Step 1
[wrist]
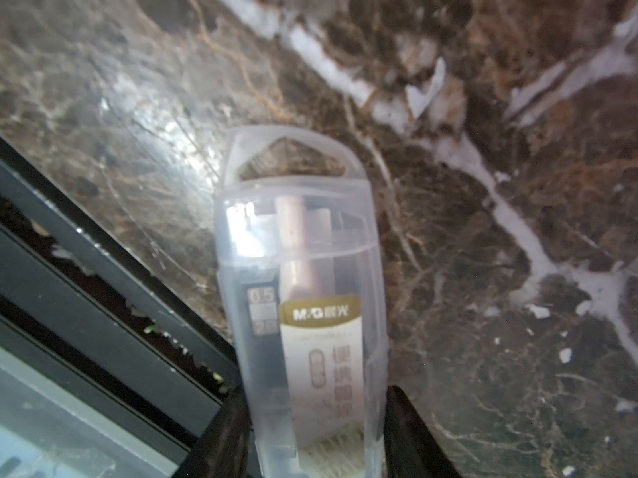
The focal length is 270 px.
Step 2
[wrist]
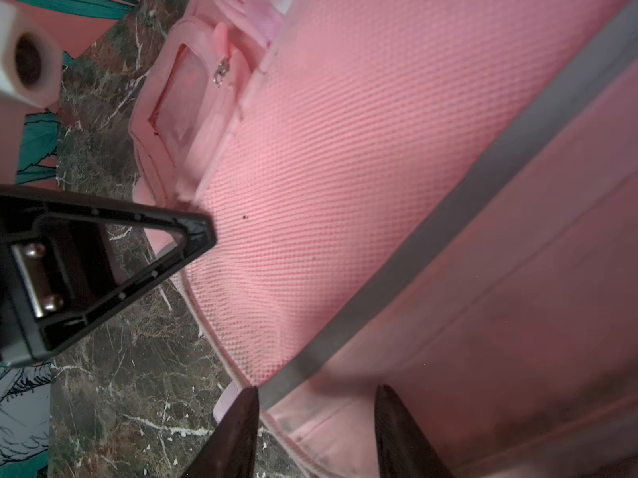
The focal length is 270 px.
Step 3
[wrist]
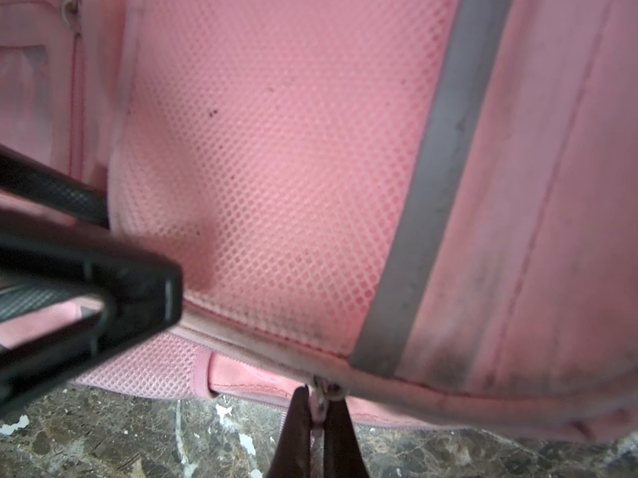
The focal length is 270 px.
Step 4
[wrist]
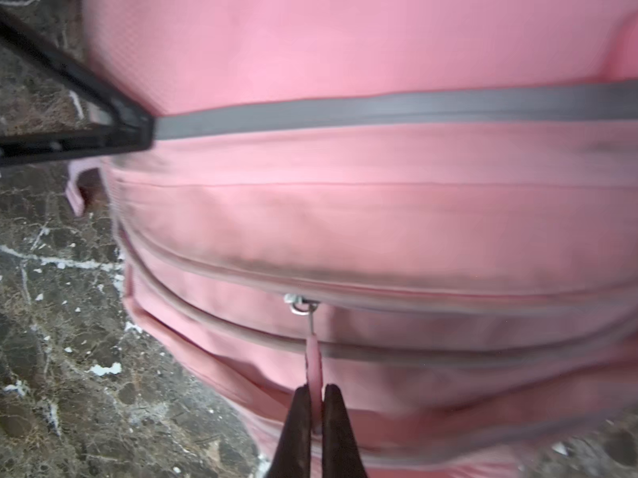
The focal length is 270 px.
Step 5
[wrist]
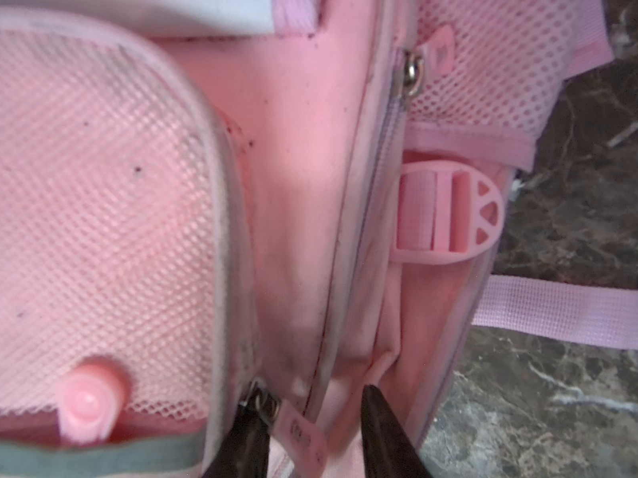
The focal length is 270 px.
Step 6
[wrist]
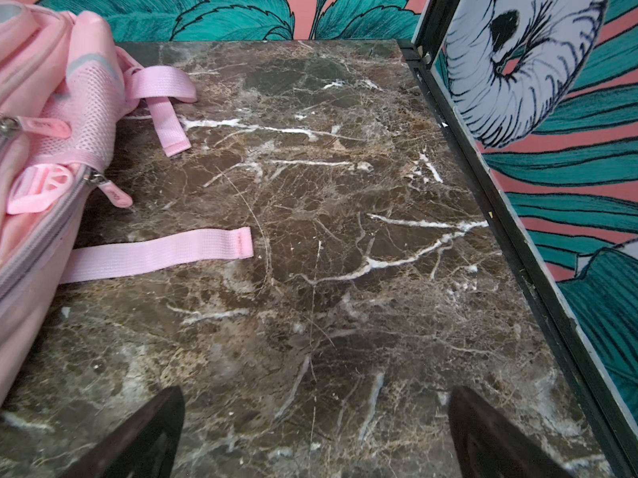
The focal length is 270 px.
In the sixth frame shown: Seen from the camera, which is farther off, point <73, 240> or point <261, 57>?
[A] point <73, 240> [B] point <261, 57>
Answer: B
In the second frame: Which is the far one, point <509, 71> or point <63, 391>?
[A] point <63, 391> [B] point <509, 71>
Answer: A
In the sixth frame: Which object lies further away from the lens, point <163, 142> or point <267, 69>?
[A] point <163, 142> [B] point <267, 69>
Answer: B
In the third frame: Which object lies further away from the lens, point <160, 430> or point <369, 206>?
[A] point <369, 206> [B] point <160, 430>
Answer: B
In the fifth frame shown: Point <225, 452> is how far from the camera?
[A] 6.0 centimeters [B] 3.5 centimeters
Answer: A
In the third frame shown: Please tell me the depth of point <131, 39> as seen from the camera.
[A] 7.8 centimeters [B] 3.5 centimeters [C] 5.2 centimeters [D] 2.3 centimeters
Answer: A
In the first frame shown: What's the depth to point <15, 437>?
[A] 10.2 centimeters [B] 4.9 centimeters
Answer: A
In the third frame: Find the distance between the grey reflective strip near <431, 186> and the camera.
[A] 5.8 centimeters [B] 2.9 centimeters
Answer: A
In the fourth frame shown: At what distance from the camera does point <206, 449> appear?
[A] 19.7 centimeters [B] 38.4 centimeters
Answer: A
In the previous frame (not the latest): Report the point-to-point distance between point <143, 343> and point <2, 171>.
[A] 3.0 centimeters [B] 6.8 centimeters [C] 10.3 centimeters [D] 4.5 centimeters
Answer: D
